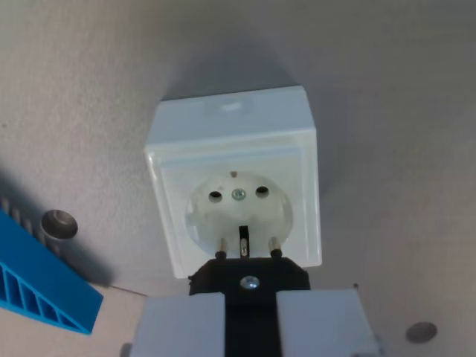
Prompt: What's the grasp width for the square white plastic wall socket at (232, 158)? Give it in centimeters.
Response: 5.7 cm

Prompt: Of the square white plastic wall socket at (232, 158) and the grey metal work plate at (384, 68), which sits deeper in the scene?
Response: The grey metal work plate

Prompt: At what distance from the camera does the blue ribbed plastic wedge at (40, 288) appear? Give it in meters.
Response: 0.212 m

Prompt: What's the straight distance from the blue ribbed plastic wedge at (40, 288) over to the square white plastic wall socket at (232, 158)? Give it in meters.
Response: 0.121 m

